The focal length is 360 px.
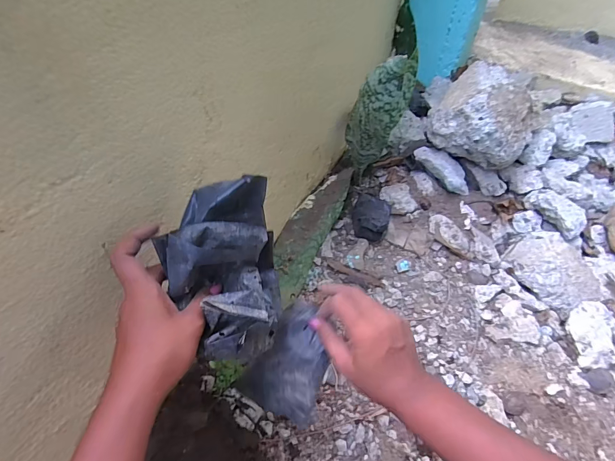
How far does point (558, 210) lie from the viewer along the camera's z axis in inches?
30.05

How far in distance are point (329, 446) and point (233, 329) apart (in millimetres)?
325

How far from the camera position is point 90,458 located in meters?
0.205

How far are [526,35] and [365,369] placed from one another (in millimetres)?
1504

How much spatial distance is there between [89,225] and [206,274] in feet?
0.325

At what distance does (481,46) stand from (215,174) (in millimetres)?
1262

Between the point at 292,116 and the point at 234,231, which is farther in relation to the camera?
the point at 292,116

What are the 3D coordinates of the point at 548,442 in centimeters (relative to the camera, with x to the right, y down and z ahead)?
(36.7, 32.4, 54.4)

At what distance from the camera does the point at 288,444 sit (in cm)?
49.6

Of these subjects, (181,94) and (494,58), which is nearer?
(181,94)

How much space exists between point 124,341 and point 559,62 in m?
1.480

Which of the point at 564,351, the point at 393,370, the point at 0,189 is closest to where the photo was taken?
the point at 0,189

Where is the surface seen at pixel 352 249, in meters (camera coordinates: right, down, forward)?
(0.094, 0.039, 0.745)

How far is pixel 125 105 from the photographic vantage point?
0.920ft

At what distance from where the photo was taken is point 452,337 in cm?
64.7

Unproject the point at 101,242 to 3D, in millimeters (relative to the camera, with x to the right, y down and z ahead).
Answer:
(-174, 10, 301)

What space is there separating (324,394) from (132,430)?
0.377m

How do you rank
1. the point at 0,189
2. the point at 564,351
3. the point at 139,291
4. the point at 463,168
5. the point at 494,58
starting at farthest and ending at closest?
1. the point at 494,58
2. the point at 463,168
3. the point at 564,351
4. the point at 139,291
5. the point at 0,189

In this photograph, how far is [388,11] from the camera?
985 millimetres

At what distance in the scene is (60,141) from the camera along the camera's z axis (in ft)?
0.793

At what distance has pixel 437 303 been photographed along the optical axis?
2.280 ft

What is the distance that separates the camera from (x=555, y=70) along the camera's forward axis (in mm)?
1126

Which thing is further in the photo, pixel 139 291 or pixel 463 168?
pixel 463 168
